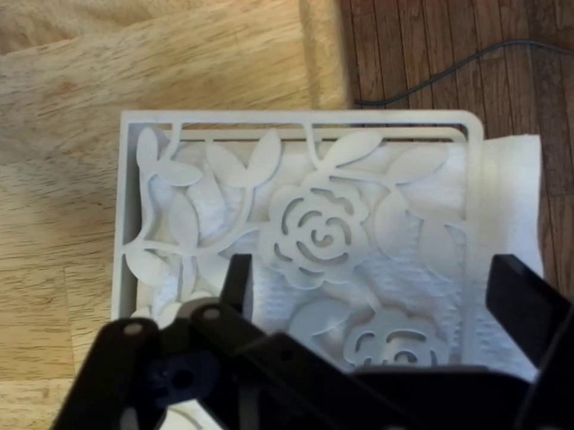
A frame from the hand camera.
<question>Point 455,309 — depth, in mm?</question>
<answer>The camera is 182 mm from point 455,309.</answer>
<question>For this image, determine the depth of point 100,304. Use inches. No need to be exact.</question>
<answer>It's roughly 10 in from the lens.</answer>
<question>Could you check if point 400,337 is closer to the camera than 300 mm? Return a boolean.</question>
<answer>True</answer>
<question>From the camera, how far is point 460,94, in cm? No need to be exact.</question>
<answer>Depth: 110 cm.</answer>
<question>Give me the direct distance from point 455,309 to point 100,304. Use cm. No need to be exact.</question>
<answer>Roughly 19 cm.</answer>
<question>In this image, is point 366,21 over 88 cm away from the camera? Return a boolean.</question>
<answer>True</answer>
